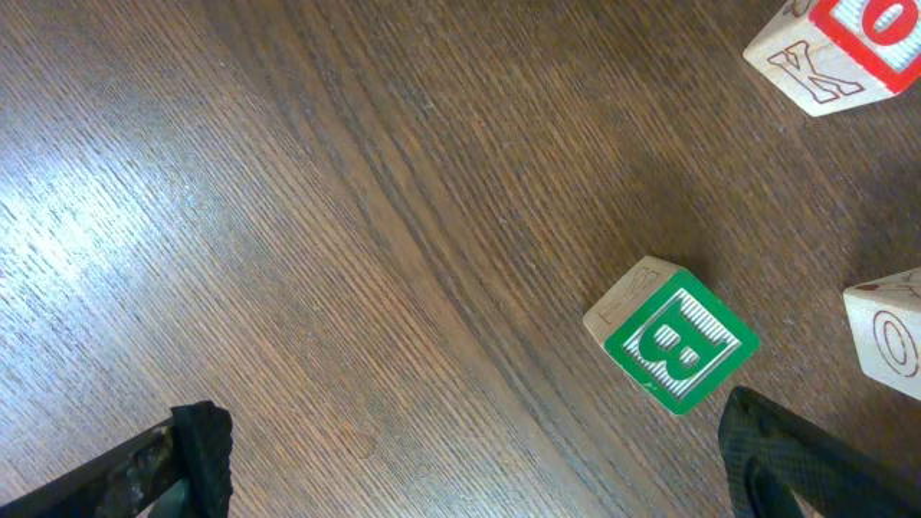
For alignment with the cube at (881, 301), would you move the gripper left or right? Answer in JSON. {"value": "right"}
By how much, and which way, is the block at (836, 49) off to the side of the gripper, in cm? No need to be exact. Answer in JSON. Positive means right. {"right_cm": 9}
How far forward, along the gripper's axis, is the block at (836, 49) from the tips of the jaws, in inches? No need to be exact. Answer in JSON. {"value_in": 2}
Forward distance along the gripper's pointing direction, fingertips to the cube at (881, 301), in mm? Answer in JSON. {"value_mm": 42}
